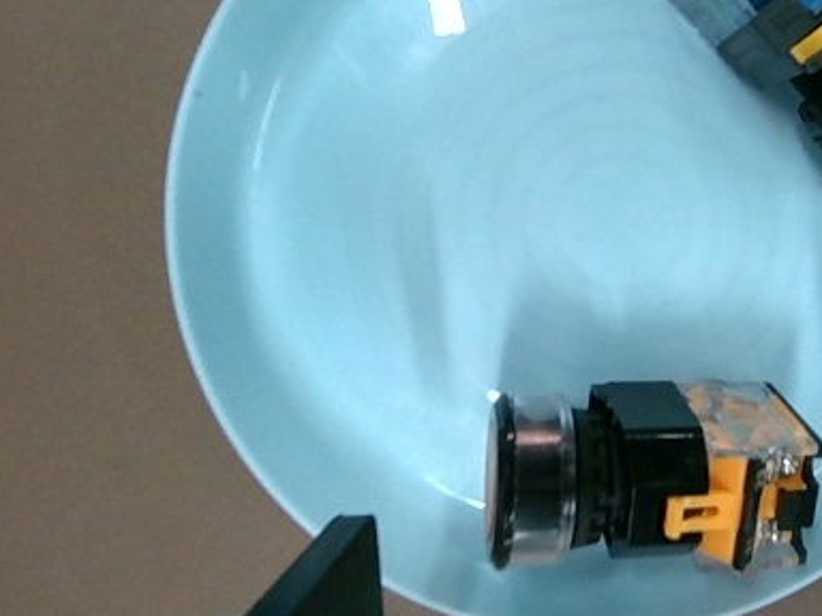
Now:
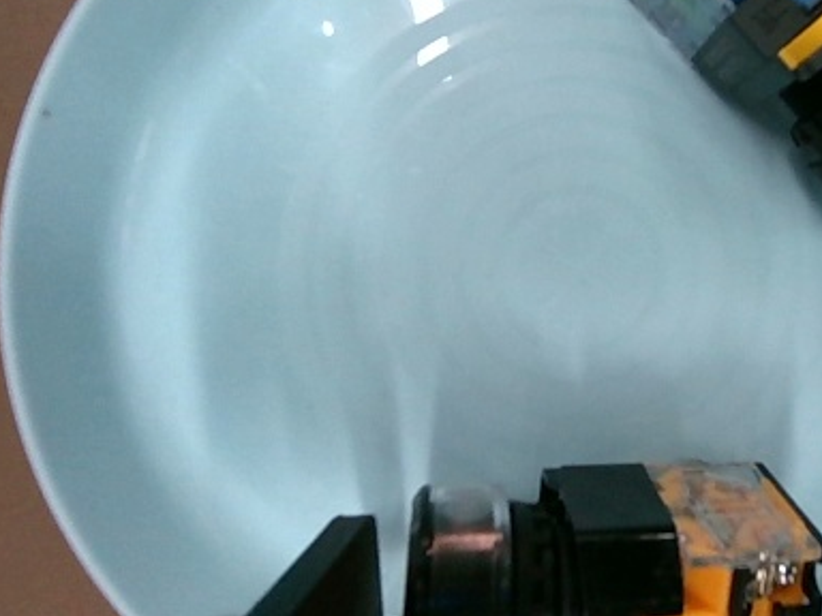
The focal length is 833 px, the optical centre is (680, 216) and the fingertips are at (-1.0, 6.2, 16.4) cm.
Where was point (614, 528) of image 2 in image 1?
[654, 429]
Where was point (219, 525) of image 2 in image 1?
[332, 424]
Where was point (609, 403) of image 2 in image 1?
[644, 332]
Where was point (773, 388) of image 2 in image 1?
[781, 321]
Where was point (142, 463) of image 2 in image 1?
[272, 375]
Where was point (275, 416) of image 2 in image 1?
[375, 339]
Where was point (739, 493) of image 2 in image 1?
[752, 404]
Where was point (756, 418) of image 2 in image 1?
[766, 345]
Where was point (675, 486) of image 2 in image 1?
[700, 399]
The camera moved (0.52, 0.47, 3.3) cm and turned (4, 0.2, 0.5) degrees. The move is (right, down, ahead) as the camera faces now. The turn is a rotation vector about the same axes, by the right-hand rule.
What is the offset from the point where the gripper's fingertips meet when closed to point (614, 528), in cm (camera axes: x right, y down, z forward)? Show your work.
Match in image 1: (654, 429)
Lens distortion: small
Corrected for the turn = (654, 429) rotated by (-4, -0.2, -0.5) degrees = (653, 492)
Parallax in x = 653 - 614 = 39 px
Pixels from centre = 653 - 680 = -27 px
Depth = (focal length * move right - pixels from centre * move ahead) / parallax = (833 * 0.52 - (-27) * 3.3) / 39 = (433.16 - (-89.1)) / 39 = 522.26 / 39 = 13.4 cm
Right of the camera = (x - centre x) * depth / focal length = (614 - 680) * 13.4 / 833 = -1.1 cm
Down from the camera = (y - centre y) * depth / focal length = (528 - 216) * 13.4 / 833 = 5.0 cm
From the fingertips = (right, down, depth) - fingertips = (-1.1, 5.0, 13.4) - (-1.0, 6.2, 16.4) = (-0.1, -1.2, -3.0) cm
Would closing now pinch that exact spot? maybe
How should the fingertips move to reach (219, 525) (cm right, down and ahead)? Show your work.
Match in image 1: (332, 424)
Lens distortion: small
Corrected for the turn = (332, 424) rotated by (-4, -0.2, -0.5) degrees = (324, 490)
Parallax in x = 324 - 219 = 105 px
Pixels from centre = 324 - 680 = -356 px
Depth = (focal length * move right - pixels from centre * move ahead) / parallax = (833 * 0.52 - (-356) * 3.3) / 105 = (433.16 - (-1174.8)) / 105 = 1607.96 / 105 = 15.3 cm
Right of the camera = (x - centre x) * depth / focal length = (219 - 680) * 15.3 / 833 = -8.5 cm
Down from the camera = (y - centre y) * depth / focal length = (525 - 216) * 15.3 / 833 = 5.7 cm
From the fingertips = (right, down, depth) - fingertips = (-8.5, 5.7, 15.3) - (-1.0, 6.2, 16.4) = (-7.5, -0.5, -1.1) cm
Would closing now pinch that exact spot? no
